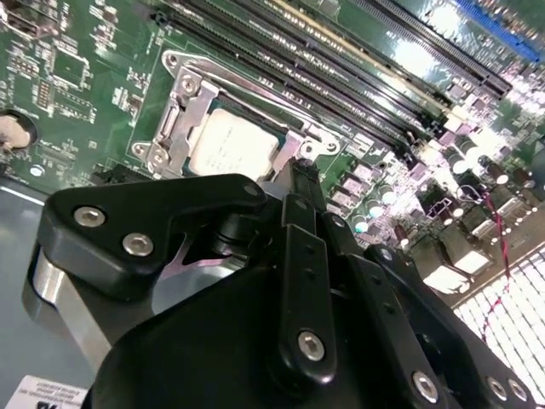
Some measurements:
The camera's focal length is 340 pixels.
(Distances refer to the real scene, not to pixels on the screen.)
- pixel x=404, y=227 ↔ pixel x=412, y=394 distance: 17.0 cm
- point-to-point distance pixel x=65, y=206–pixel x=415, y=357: 8.1 cm
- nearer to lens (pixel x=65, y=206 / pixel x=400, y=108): Pixel x=65, y=206
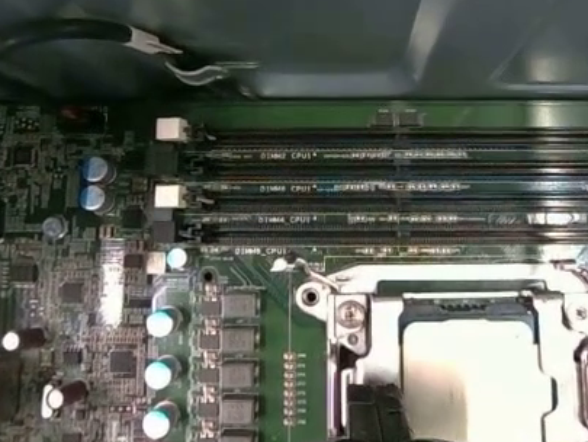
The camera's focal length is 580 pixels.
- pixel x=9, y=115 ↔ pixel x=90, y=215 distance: 4.4 cm
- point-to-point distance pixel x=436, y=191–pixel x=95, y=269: 11.1 cm
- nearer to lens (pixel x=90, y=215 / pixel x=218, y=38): Pixel x=218, y=38
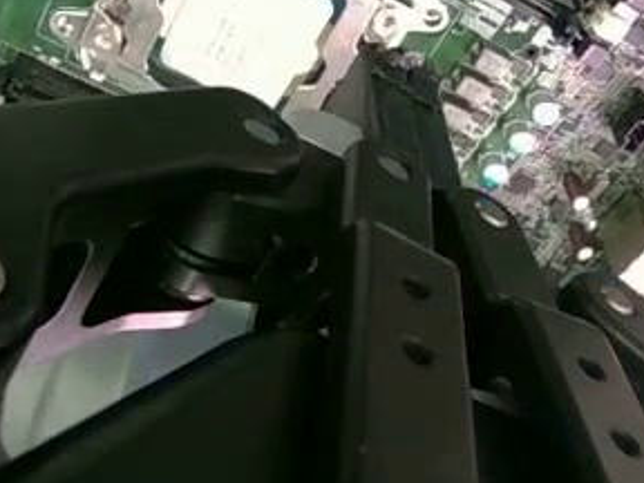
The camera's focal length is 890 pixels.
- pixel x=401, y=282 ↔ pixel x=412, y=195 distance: 2.7 cm
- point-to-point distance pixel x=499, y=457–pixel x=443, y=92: 19.3 cm
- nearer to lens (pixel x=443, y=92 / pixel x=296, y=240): Pixel x=296, y=240
